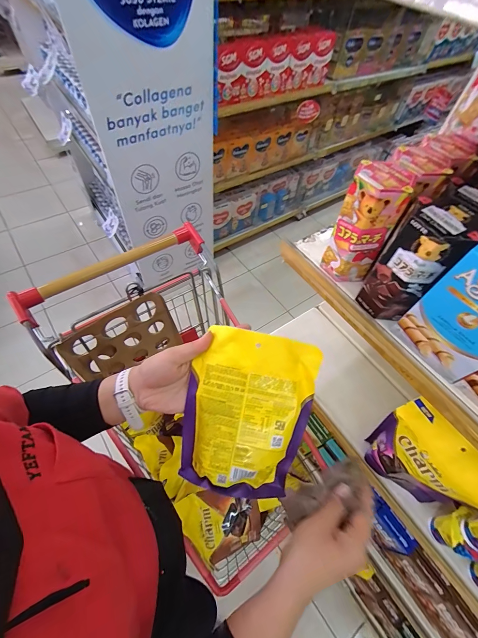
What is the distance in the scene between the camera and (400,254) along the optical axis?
0.953 feet

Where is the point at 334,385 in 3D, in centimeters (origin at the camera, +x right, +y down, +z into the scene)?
(20.4, 14.2, 60.4)

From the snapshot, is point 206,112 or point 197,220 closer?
point 206,112

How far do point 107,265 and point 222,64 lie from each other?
1029 mm

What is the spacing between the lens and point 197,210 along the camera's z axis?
1381 mm

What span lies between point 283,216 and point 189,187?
98.1cm

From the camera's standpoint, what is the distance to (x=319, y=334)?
709 millimetres

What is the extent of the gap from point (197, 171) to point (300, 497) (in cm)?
125.3

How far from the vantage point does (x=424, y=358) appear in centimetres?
32.9

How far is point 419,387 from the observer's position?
0.334 m

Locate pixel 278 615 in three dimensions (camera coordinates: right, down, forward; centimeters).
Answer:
(4.2, 31.2, 29.8)

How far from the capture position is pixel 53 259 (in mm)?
1832

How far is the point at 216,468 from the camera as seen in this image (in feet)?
1.109

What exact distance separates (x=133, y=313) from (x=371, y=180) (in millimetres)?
524

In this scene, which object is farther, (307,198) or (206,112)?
(307,198)

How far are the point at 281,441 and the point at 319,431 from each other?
1.484ft

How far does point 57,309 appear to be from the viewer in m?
1.612

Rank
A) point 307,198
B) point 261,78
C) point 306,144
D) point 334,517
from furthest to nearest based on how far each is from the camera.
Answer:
point 307,198
point 306,144
point 261,78
point 334,517

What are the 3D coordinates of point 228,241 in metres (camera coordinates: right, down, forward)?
(-0.067, -0.502, 1.828)

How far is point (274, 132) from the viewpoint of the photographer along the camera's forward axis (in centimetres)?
149.4

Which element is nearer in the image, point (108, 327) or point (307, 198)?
point (108, 327)

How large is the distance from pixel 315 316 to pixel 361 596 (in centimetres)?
89.8

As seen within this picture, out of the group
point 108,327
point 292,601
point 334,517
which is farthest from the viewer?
point 108,327
